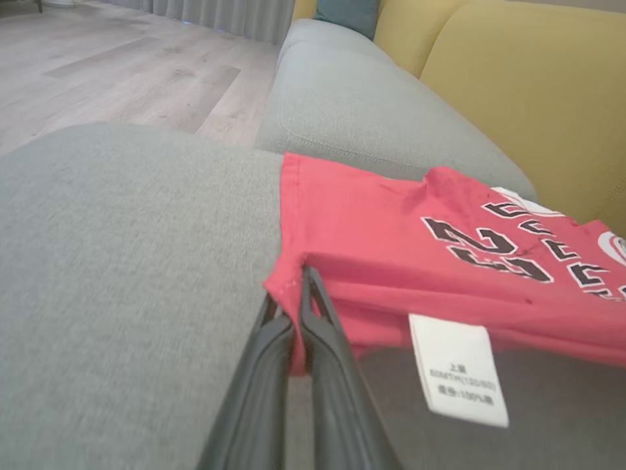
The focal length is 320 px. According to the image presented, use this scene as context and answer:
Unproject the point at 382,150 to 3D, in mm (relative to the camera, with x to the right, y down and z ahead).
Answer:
(120, -147, 568)

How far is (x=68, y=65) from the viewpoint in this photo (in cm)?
144.9

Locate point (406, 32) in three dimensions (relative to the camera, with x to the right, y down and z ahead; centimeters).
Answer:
(50.5, -109.6, 177.2)

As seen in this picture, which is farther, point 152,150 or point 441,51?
point 441,51

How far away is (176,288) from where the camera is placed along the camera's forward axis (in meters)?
0.180

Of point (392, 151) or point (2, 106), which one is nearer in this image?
point (392, 151)

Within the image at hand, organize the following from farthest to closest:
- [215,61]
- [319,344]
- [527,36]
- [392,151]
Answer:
1. [215,61]
2. [527,36]
3. [392,151]
4. [319,344]

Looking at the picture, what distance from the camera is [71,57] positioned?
1.541 m

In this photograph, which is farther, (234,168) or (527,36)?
(527,36)

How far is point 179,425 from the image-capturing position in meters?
0.129

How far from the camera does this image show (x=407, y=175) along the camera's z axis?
57.6cm

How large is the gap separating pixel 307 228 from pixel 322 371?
16.7 centimetres

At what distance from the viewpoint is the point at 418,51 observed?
5.131ft

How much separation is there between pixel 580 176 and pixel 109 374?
789mm

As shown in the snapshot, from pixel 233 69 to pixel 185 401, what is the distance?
7.611ft

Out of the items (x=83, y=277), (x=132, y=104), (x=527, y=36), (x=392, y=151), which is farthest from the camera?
(x=132, y=104)

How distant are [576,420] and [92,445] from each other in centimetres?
25.0

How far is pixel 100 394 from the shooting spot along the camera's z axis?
5.10 inches

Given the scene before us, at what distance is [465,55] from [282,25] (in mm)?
2634

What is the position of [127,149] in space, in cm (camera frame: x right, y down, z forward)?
(-18.1, -8.3, 30.1)

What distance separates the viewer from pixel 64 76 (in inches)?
52.22

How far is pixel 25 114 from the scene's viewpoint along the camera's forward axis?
1008 mm

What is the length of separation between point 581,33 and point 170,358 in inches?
39.11
